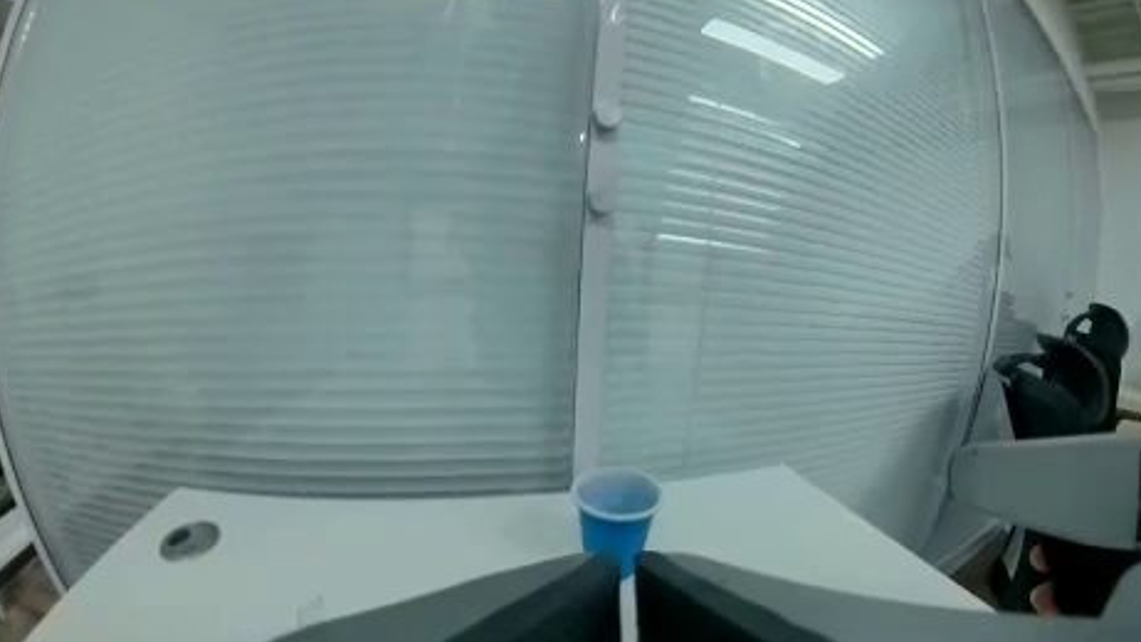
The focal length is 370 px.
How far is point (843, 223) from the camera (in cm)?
53.4
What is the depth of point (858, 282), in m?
0.572
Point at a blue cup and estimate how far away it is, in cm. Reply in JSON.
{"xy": [618, 502], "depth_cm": 31.5}
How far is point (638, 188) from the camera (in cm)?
42.7
